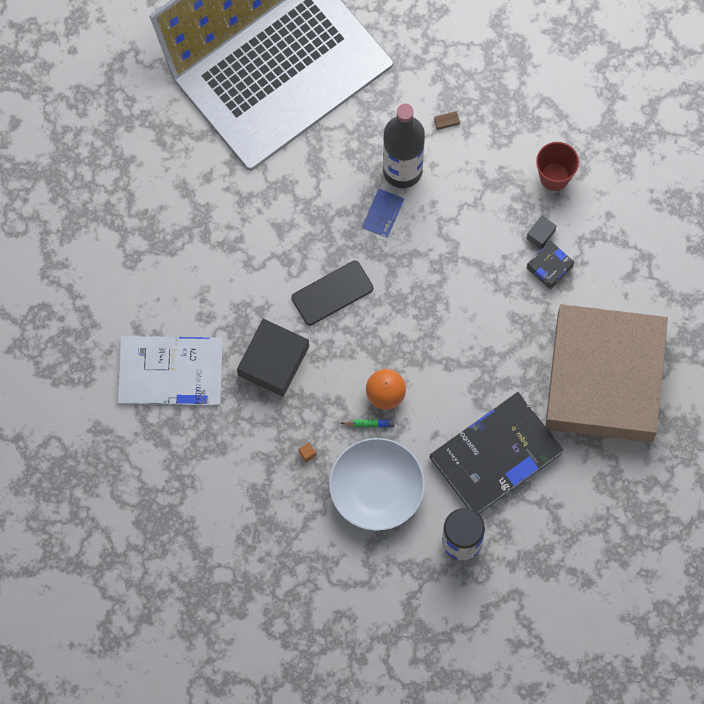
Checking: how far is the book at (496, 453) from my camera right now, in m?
4.96
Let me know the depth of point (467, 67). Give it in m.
5.21
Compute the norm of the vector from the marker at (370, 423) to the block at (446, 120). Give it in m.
0.61
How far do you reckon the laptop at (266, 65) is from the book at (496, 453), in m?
0.88
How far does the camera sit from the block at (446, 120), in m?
5.16
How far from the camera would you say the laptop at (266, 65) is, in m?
5.19
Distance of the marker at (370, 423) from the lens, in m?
4.99
